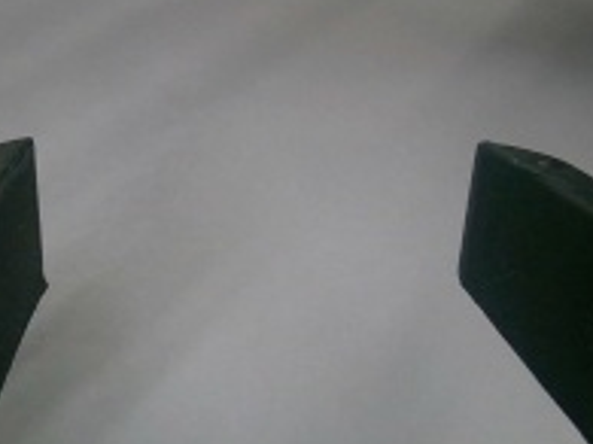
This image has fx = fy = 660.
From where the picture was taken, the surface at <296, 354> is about 16 centimeters away.
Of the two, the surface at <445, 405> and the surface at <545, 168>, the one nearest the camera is the surface at <545, 168>.
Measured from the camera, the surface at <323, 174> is 18 centimeters away.
